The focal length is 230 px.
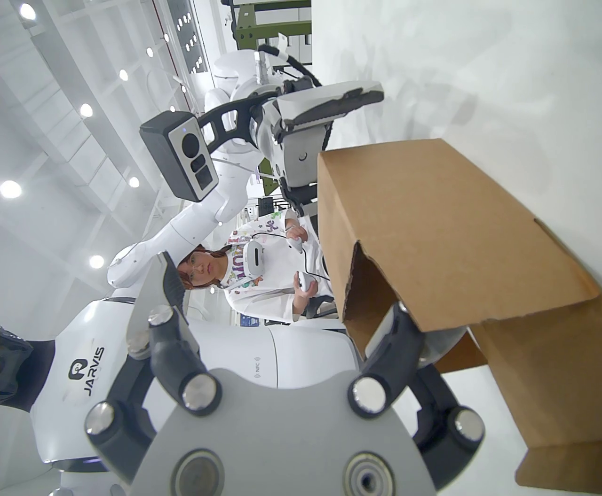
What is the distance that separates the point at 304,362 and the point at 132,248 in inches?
19.13

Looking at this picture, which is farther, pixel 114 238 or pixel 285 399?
pixel 114 238

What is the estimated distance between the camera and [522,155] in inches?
3.45

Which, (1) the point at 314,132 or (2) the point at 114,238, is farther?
(2) the point at 114,238

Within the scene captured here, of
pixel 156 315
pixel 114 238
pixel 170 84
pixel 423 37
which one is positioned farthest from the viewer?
pixel 170 84

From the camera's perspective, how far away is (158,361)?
6.5cm

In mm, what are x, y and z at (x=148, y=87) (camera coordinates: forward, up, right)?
(5518, 3796, -3770)

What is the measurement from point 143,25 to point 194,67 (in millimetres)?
1523

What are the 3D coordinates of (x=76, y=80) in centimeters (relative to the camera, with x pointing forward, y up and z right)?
(383.3, 291.5, -413.0)

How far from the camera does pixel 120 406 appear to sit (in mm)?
61

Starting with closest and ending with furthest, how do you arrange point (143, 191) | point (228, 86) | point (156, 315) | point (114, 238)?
point (156, 315), point (228, 86), point (114, 238), point (143, 191)

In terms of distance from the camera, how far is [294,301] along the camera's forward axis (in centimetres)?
86.6

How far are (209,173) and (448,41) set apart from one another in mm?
187

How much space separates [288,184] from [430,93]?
12.5 cm

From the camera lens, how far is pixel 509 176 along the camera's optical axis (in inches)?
3.78

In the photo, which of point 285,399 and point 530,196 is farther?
point 530,196

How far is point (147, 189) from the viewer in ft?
18.180

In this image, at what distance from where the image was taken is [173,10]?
5417 millimetres

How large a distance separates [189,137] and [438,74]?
0.171m

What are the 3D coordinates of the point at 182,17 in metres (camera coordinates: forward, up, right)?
(5.548, 5.796, -3.002)

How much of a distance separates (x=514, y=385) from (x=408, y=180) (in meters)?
0.118

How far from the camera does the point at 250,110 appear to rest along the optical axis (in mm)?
220

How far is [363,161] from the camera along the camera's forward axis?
12.1 cm
